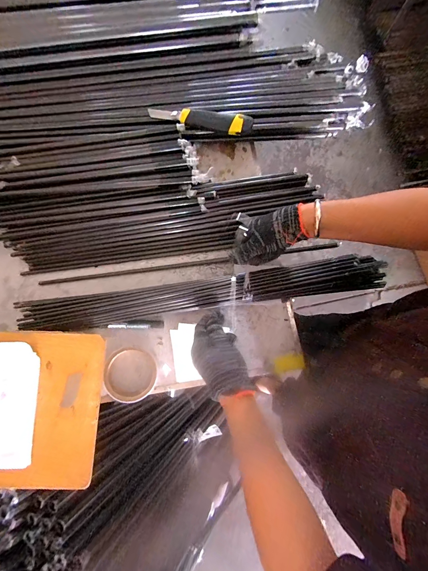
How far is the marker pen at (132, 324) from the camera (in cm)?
47.6
